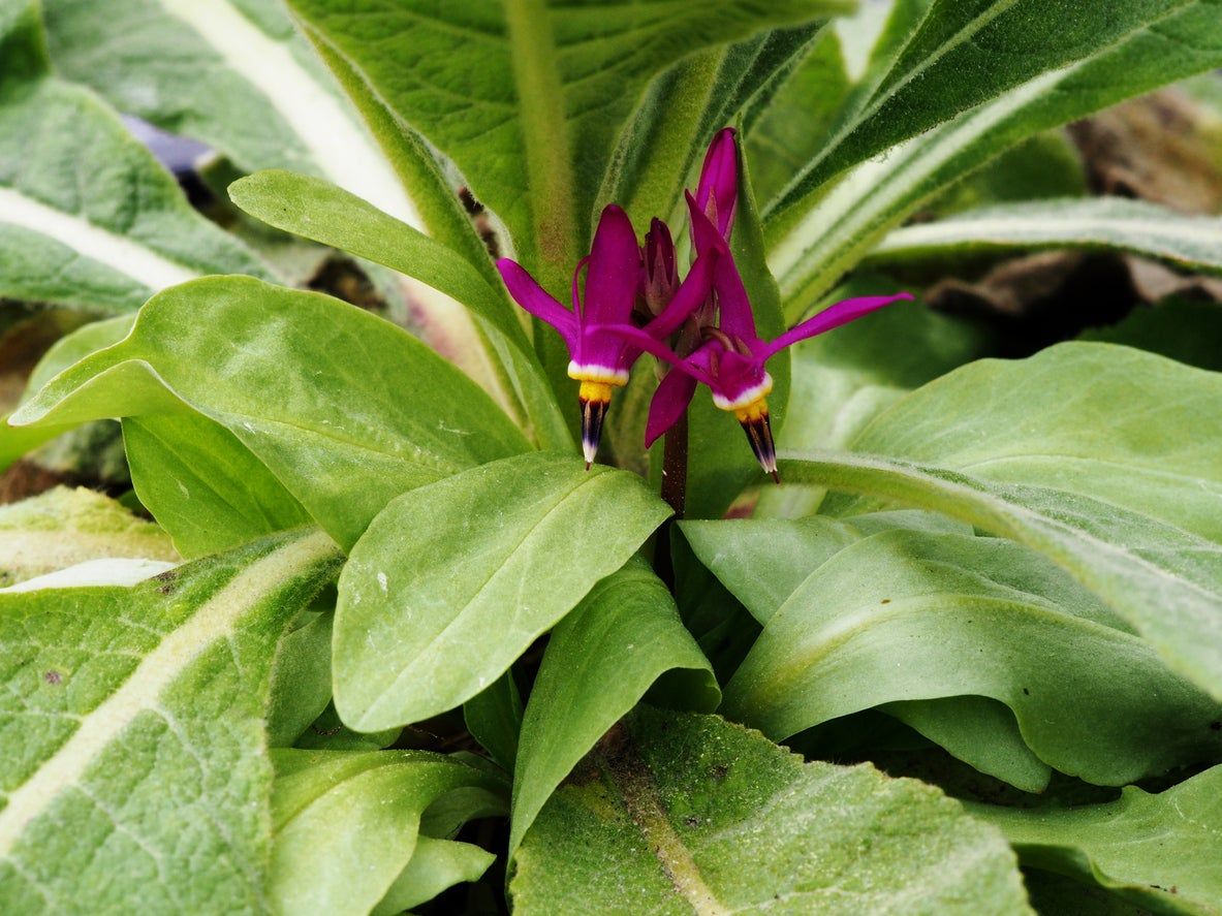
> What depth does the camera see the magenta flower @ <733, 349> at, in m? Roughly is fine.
0.20 m
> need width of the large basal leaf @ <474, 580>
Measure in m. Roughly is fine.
0.02 m
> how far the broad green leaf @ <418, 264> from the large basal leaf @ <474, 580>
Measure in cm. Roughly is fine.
4 cm
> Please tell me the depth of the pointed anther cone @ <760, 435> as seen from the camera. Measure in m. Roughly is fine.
0.20 m
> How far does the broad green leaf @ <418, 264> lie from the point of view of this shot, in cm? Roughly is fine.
20 cm
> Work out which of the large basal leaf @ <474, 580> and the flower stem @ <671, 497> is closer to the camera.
the large basal leaf
